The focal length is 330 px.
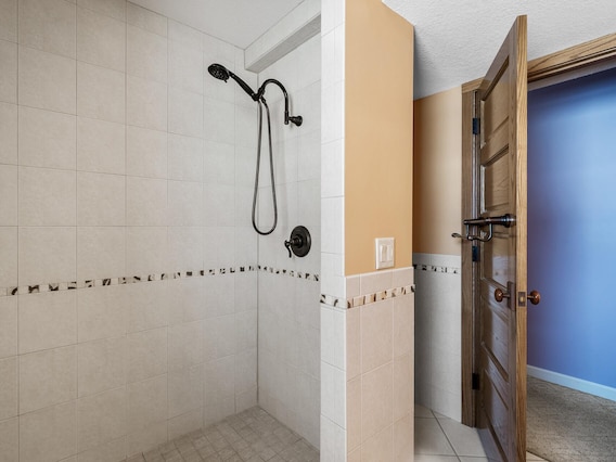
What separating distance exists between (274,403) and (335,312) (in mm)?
1209

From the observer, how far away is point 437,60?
1.79 m

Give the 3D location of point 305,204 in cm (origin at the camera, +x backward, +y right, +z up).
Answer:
(-192, -2, 15)

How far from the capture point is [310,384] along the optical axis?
1.88 metres

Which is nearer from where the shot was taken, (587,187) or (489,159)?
(489,159)

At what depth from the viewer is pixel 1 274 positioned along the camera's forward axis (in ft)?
4.48

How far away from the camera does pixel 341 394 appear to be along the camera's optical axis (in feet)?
4.07

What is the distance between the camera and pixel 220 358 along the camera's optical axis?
2.06 metres

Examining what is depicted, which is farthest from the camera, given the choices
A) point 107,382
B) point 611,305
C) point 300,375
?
point 611,305

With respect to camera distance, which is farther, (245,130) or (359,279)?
(245,130)

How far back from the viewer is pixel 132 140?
171 cm

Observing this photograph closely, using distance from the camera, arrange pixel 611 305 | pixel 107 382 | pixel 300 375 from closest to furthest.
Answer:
pixel 107 382 < pixel 300 375 < pixel 611 305

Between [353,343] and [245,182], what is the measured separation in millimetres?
1315

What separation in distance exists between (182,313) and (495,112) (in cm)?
198

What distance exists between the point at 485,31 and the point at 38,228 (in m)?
2.21

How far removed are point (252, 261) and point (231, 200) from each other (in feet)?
1.45

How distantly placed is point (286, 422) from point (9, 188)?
6.19 ft

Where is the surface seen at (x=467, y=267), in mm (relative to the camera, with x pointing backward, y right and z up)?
(-1997, 963, -219)

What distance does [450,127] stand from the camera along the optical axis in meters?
2.09

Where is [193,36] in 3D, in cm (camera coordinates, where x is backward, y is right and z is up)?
(-192, -67, 114)

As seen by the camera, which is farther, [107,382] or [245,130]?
[245,130]

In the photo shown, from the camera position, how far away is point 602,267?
7.75ft

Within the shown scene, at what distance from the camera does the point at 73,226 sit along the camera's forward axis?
1.54 metres
